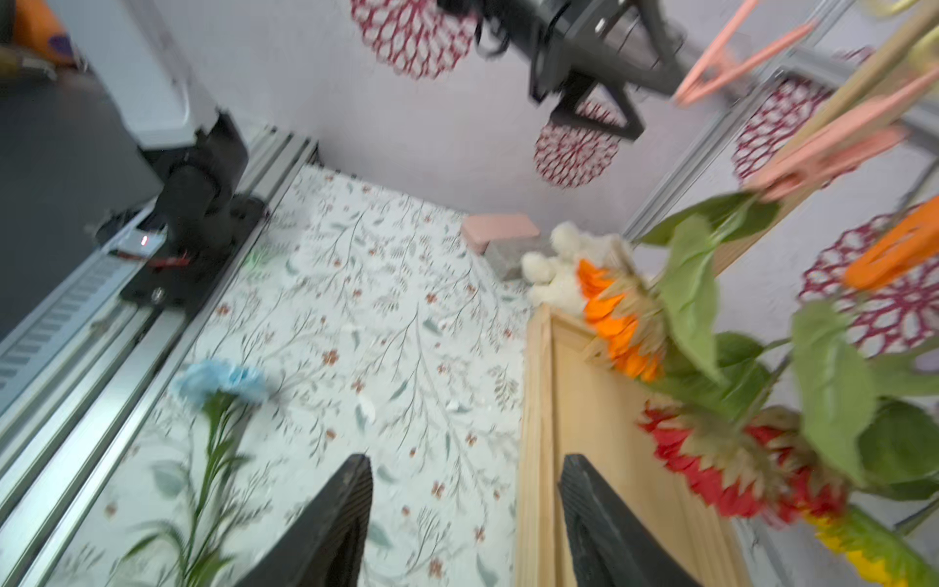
Input: Imagine showing someone this image flipped left-to-right; which object would they see farther left, the pink clothespin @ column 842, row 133 or the orange flower @ column 624, row 314?
A. the orange flower
B. the pink clothespin
Output: B
Input: Which is nearer the left edge of the frame, the orange flower @ column 624, row 314 or the pink clothespin?
A. the orange flower
B. the pink clothespin
Output: A
